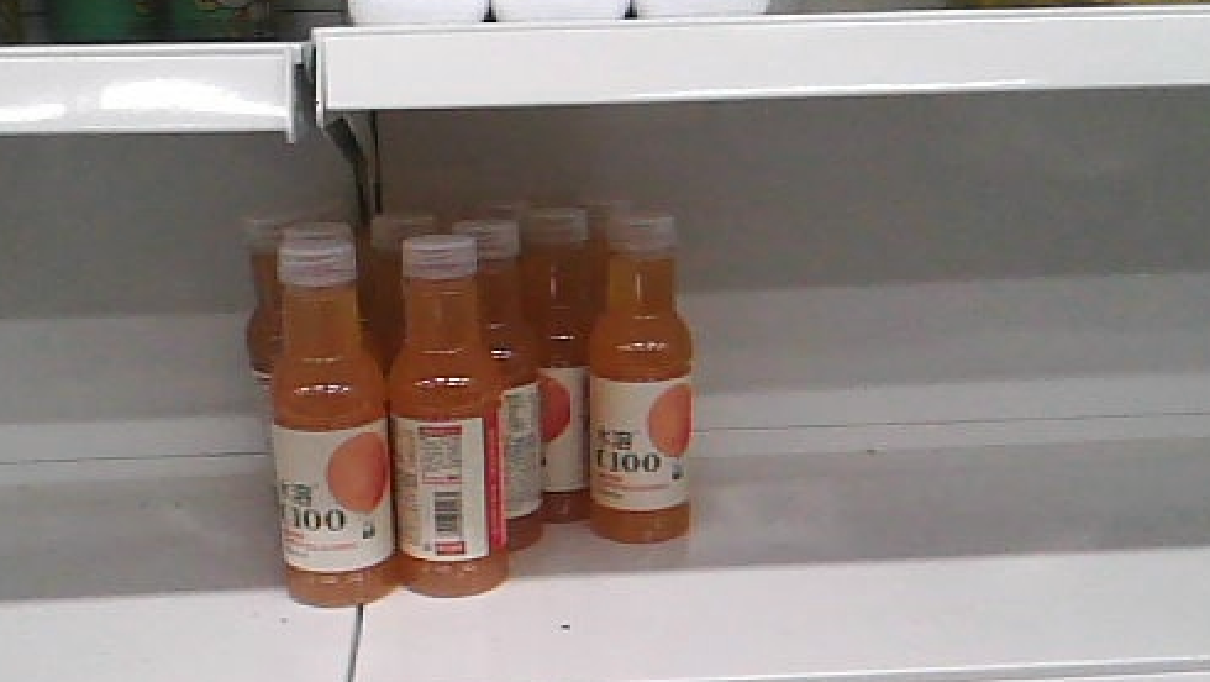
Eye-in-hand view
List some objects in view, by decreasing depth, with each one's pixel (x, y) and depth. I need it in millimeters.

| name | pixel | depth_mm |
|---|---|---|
| orange juice bottle | [554, 263] | 743 |
| orange juice bottle | [640, 347] | 720 |
| orange juice bottle | [507, 334] | 694 |
| orange juice bottle | [383, 307] | 677 |
| orange juice bottle | [445, 384] | 651 |
| orange juice bottle | [332, 453] | 647 |

